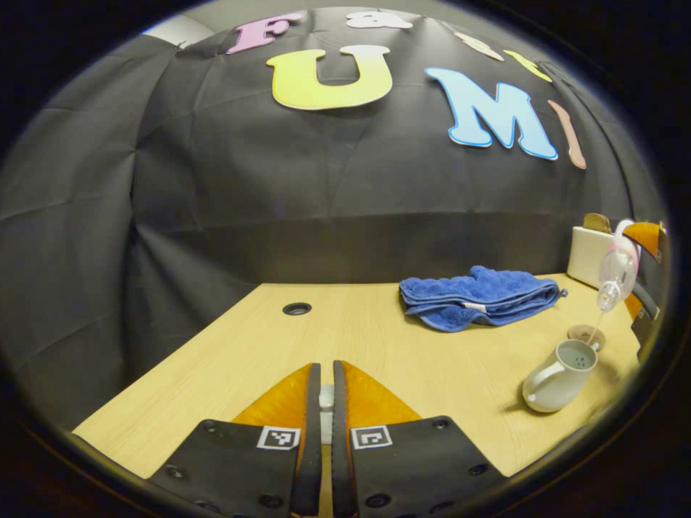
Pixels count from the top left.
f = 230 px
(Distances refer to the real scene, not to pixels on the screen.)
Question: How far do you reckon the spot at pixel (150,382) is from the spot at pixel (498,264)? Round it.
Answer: ~29 inches

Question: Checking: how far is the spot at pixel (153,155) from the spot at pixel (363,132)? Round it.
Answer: ~22 inches

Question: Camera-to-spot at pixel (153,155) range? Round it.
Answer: ~16 inches

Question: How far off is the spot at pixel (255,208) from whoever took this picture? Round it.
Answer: ~19 inches

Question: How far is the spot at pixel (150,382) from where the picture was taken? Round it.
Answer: ~7 inches

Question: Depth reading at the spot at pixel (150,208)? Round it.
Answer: ~17 inches

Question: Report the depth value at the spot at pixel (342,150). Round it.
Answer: ~18 inches

